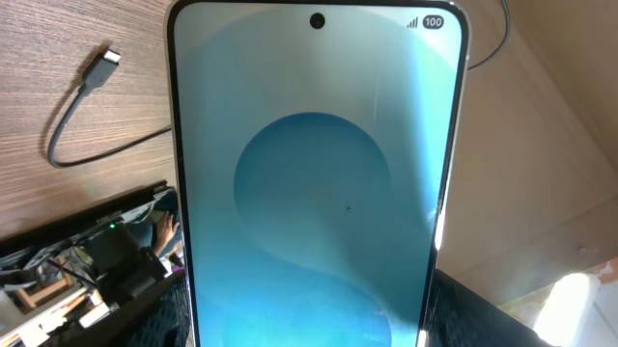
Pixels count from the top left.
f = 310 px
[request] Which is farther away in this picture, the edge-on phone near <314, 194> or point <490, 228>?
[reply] Point <490, 228> is further.
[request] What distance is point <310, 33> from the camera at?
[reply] 7.1cm or so.
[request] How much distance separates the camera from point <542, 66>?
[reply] Around 70.0cm.
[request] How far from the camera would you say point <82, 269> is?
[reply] That's 45.3cm.
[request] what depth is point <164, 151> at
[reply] I'd say 44.4cm.
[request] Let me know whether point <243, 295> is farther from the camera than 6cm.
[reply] Yes
